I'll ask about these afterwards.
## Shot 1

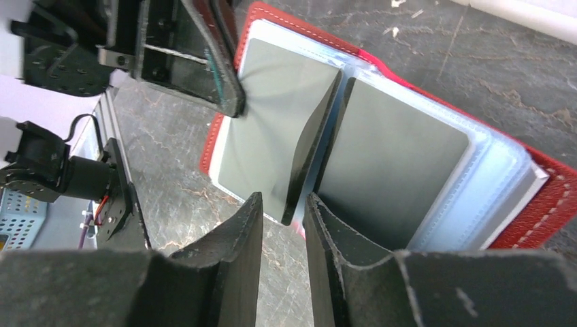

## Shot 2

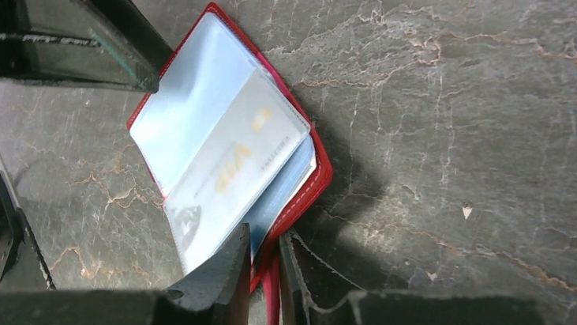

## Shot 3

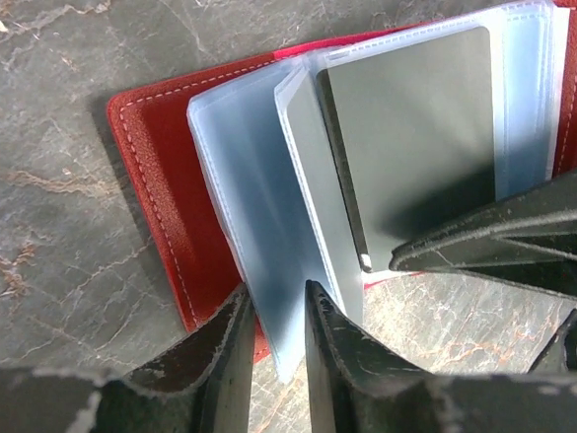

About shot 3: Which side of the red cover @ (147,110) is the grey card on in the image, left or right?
right
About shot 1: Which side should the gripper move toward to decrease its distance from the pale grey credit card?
right
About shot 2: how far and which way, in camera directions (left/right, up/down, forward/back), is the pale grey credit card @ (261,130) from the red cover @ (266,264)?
left 0.1in; up 2.3in; forward 0.4in
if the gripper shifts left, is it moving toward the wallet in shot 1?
no
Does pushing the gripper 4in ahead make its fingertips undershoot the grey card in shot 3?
no
